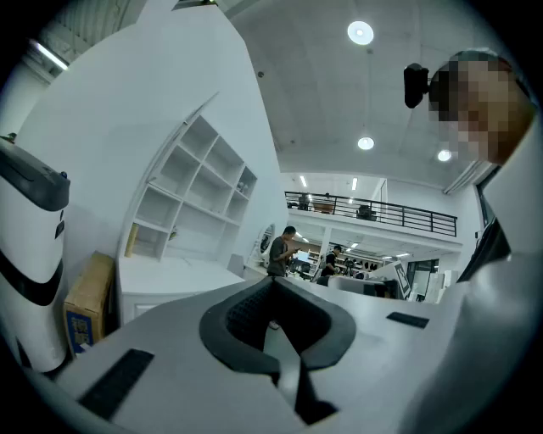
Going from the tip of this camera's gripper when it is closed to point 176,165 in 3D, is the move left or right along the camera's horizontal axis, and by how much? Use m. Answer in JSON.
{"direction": "left", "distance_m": 0.846}

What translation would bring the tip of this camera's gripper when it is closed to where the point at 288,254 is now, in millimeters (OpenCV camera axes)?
(266, 567, 1871)

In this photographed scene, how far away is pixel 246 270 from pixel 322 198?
486.3 centimetres

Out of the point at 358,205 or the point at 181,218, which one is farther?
the point at 358,205

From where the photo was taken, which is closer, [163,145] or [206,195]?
[163,145]

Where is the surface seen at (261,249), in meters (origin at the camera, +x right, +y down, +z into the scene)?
(-0.194, 0.663, 2.454)

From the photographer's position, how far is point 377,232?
4.178 m

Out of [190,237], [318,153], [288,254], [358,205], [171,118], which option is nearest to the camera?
[171,118]

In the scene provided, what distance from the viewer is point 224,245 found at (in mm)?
1497

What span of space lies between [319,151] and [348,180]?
2.204m

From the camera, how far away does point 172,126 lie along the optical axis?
0.816m

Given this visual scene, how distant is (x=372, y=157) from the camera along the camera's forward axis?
15.452 feet

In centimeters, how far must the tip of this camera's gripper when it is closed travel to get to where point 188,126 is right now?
80.9

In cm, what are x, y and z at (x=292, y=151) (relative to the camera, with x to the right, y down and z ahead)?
(109.5, -344.1, 634.1)

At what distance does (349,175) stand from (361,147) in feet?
7.708

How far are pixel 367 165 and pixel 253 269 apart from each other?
6334mm

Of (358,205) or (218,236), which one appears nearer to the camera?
(218,236)

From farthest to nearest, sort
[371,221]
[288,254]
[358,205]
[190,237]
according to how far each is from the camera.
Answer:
[358,205] → [371,221] → [288,254] → [190,237]

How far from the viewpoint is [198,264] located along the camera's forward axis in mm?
1182

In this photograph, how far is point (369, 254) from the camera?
17.087 feet

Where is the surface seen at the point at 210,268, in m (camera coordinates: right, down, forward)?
(-0.633, 0.548, 1.209)

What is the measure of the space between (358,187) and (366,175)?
1500 mm

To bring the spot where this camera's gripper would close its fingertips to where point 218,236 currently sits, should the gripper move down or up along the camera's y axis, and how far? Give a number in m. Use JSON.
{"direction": "down", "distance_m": 0.210}

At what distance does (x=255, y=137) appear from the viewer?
1.812 m

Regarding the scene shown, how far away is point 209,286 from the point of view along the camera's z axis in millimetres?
832

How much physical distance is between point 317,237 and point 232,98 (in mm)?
5947

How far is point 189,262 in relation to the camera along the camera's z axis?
110.4 cm
